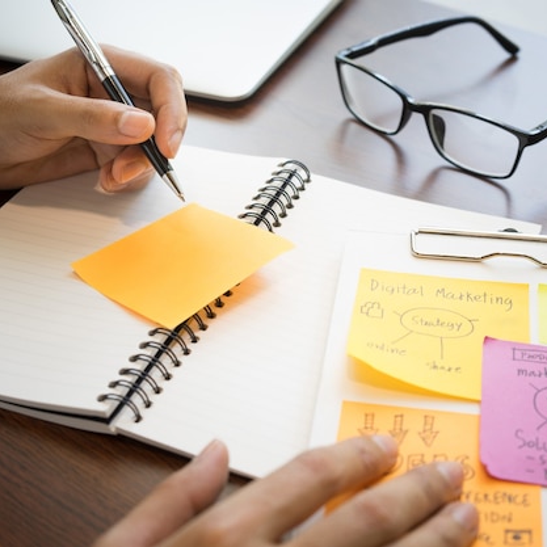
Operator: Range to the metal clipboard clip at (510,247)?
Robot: The depth is 0.466 m.
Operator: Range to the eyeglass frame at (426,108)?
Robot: The depth is 0.540 m.
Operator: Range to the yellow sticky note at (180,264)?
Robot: The depth is 0.473 m.
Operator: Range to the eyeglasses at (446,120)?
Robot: The depth is 0.548 m.
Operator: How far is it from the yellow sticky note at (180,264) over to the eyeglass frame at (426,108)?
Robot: 0.152 m or so.
